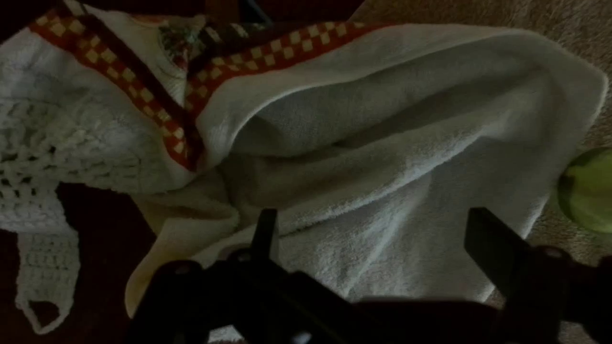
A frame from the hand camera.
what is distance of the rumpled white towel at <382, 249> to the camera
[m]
About 0.269 m
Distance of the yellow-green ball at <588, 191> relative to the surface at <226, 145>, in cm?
About 24.4 cm
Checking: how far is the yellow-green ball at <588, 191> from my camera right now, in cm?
About 23.9 cm
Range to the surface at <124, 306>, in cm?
About 30.1 cm
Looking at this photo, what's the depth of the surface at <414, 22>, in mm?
About 256 mm
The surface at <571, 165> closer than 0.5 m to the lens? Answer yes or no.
Yes
